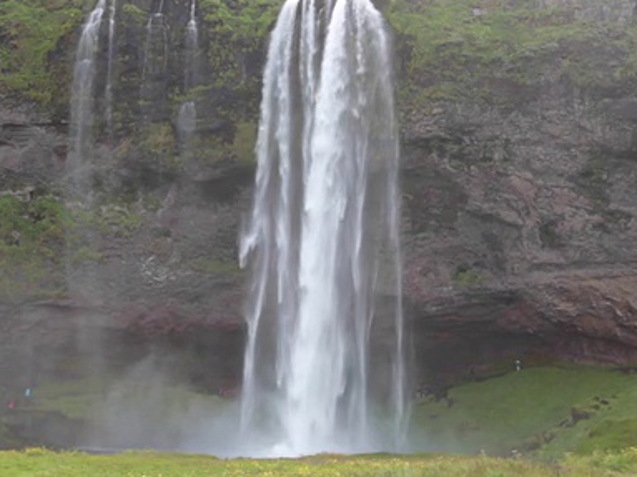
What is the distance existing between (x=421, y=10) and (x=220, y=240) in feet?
71.6

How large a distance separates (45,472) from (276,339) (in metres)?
30.4

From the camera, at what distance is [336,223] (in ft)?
184

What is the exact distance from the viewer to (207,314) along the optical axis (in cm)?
5916

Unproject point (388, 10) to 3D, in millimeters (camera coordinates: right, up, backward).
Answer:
(4856, 15959, -60945)

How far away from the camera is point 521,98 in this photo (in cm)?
5684

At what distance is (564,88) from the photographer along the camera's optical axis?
56.4m

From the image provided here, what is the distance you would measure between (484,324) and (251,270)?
53.3 feet

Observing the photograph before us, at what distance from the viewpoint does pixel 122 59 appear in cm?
6066

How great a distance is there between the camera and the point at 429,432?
5572 centimetres

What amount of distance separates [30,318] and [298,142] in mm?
21716

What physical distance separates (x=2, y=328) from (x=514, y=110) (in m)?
36.9

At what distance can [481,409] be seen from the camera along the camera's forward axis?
5671 centimetres

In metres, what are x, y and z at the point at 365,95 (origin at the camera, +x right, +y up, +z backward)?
(3.08, 9.57, -58.03)

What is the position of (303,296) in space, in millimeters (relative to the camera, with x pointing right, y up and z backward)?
(-984, -3760, -55599)

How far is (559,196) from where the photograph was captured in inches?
2239

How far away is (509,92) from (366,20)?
36.2ft

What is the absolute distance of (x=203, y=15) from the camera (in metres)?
61.3
